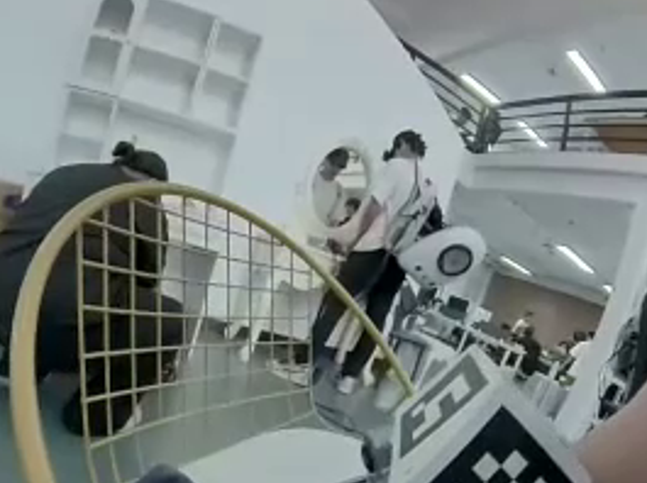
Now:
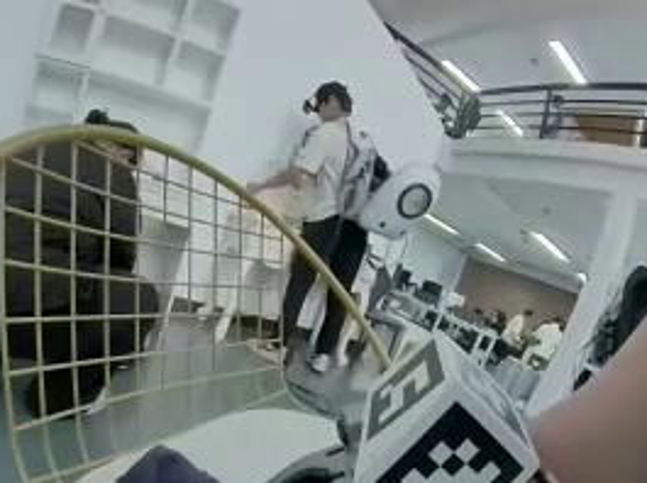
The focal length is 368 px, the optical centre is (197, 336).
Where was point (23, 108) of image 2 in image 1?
[55, 136]
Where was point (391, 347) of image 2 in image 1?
[415, 369]
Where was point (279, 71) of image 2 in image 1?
[301, 99]
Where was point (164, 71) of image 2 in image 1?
[190, 99]
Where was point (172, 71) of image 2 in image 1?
[197, 99]
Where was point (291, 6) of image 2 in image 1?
[311, 31]
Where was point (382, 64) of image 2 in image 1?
[400, 83]
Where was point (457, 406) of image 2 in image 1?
moved
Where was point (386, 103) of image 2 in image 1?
[407, 123]
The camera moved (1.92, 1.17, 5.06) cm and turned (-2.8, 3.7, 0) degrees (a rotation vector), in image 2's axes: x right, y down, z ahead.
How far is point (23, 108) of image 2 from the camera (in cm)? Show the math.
In image 1: (55, 136)
Lens distortion: too large to triangulate
Estimated depth ~ 169.9 cm
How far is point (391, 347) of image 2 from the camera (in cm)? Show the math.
In image 1: (415, 369)
Lens distortion: too large to triangulate
Estimated depth ~ 257.1 cm
